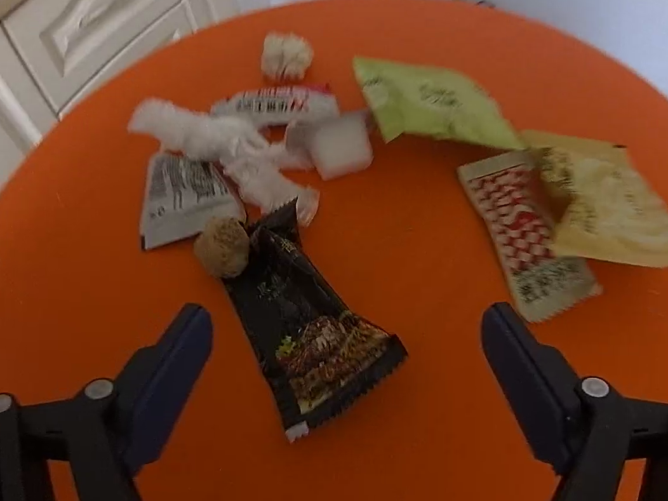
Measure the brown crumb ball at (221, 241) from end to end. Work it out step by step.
True size ≈ 2.8 cm
Endpoints: (221, 217), (221, 279)
Apparent size = 279 - 217 = 62 px
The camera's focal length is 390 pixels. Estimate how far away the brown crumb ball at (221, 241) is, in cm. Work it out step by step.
Distance from the camera = focal length × true size / apparent size = 390 × 2.8 / 62 = 17.6 cm
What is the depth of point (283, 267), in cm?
16.4
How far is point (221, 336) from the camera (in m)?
0.16
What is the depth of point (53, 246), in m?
0.19
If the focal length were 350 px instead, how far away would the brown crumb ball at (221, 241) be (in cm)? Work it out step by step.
Distance from the camera = focal length × true size / apparent size = 350 × 2.8 / 62 = 15.8 cm
